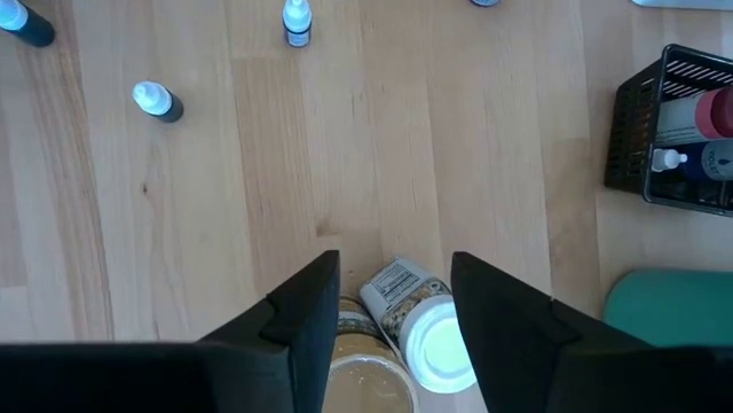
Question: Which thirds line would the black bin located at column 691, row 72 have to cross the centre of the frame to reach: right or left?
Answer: Left

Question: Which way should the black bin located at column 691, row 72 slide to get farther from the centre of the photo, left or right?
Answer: Right

